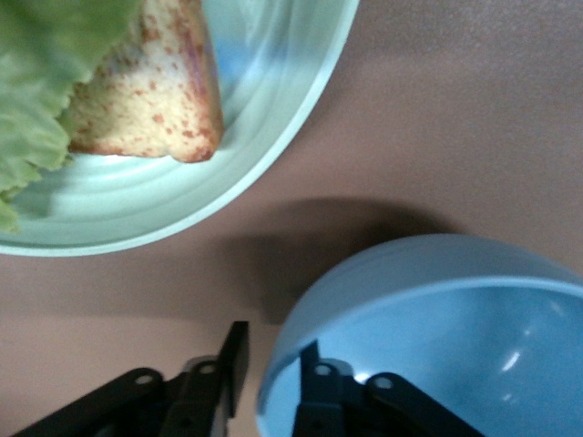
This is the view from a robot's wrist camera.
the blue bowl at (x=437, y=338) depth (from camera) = 17cm.
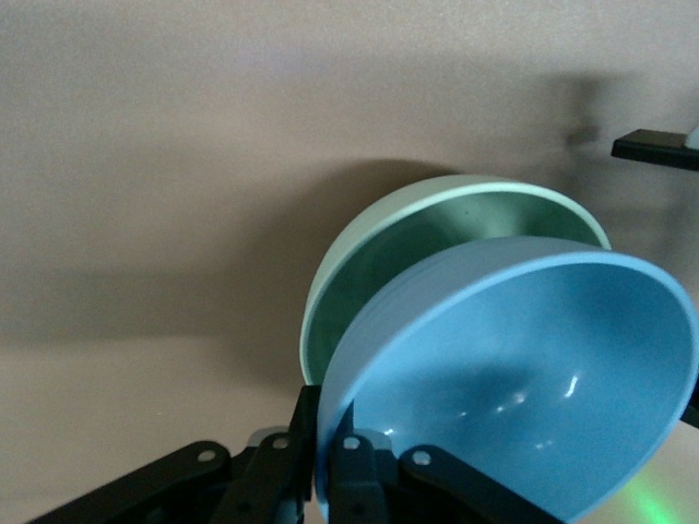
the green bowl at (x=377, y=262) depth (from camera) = 19cm.
